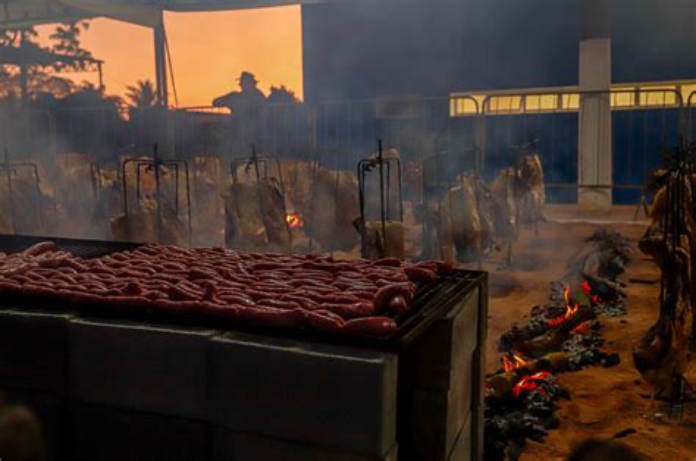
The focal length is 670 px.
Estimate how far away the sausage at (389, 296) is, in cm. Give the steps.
Edges: (373, 296), (412, 296)
Physical size ≈ 19.4 cm
Apparent size = 412 - 373 = 39 px
Depth = focal length · physical size / apparent size = 670 · 19.4 / 39 = 333.3 cm
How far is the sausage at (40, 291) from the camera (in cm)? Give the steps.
Edges: (23, 288), (57, 293)
Physical size ≈ 18.2 cm
Apparent size = √((57 - 23)² + (293 - 288)²) = 34 px
Depth = focal length · physical size / apparent size = 670 · 18.2 / 34 = 358.6 cm
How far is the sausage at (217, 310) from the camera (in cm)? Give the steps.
Edges: (199, 307), (240, 312)
Physical size ≈ 19.6 cm
Apparent size = √((240 - 199)² + (312 - 307)²) = 41 px
Depth = focal length · physical size / apparent size = 670 · 19.6 / 41 = 320.3 cm
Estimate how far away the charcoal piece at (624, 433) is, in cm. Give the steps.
Edges: (612, 438), (635, 428)
Physical size ≈ 17.1 cm
Apparent size = √((635 - 612)² + (438 - 428)²) = 25 px
Depth = focal length · physical size / apparent size = 670 · 17.1 / 25 = 458.3 cm
